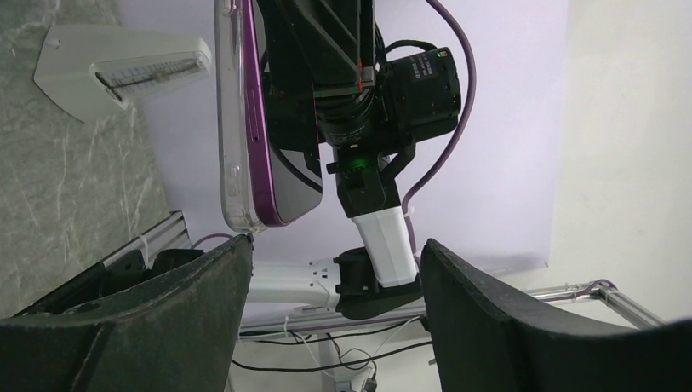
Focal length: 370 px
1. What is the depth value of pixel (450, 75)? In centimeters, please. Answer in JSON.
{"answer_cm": 29.6}
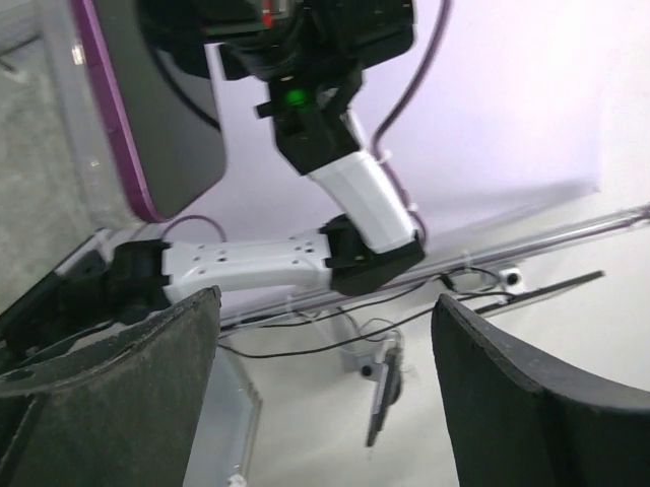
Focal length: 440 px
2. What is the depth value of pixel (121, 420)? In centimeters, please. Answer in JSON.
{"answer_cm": 8.5}
